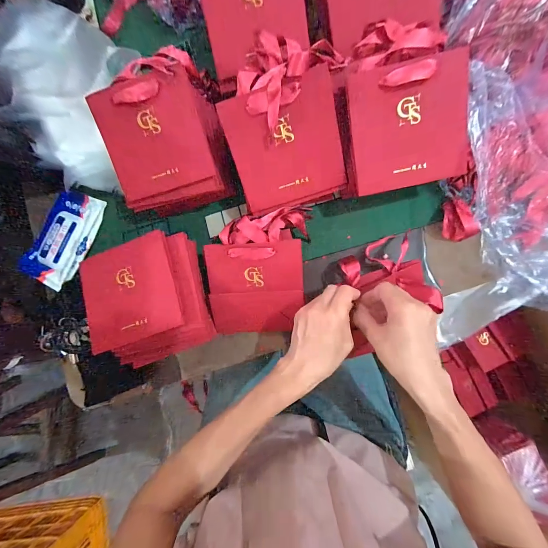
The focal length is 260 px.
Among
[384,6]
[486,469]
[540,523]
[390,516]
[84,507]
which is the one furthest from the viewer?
[84,507]

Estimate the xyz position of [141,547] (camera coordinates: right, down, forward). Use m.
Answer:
(-0.122, 0.251, 0.239)

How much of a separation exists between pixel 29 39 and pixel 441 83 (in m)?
0.64

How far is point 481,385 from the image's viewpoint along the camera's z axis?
673mm

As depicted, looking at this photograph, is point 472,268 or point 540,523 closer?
point 472,268

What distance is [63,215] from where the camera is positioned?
17.36 inches

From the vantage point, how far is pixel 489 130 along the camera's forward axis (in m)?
0.32

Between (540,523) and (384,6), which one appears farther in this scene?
(540,523)

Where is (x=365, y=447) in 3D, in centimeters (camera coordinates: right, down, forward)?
(13.6, 25.7, 38.8)

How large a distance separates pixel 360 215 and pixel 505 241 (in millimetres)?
203

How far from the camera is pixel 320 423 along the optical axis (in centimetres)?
42.5

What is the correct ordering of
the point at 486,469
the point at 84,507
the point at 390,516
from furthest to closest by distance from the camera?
the point at 84,507
the point at 390,516
the point at 486,469

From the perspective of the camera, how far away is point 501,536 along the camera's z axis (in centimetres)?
27.2

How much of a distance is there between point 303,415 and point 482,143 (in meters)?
0.47

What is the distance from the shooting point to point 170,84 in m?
0.34

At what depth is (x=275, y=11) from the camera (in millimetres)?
370

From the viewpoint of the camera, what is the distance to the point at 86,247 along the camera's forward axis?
1.452ft

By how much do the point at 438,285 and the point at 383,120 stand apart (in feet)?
0.80

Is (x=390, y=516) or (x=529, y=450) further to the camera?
(x=529, y=450)

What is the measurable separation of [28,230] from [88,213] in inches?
5.46

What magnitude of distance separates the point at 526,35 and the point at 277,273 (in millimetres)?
405

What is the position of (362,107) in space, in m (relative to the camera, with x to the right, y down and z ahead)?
(0.108, -0.206, 0.321)

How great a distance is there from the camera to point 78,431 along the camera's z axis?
0.83 metres
